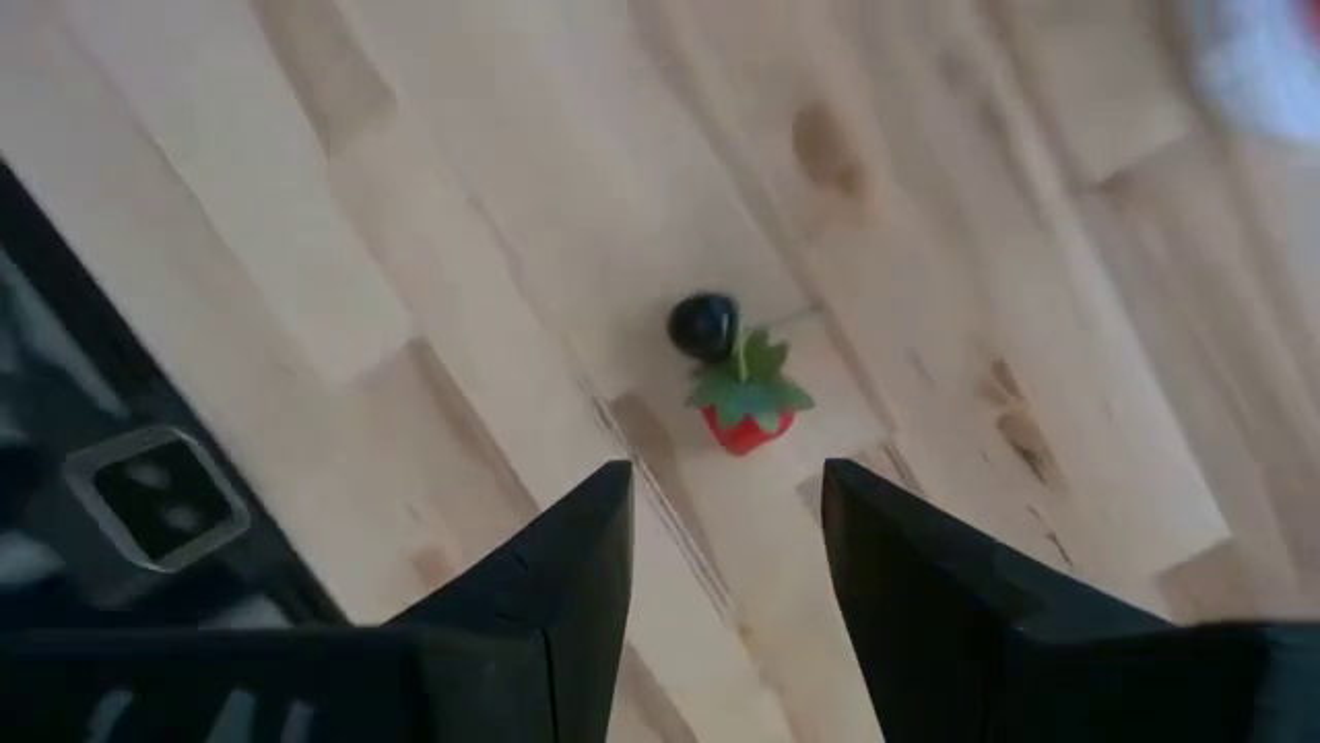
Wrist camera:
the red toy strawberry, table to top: 0.02 m
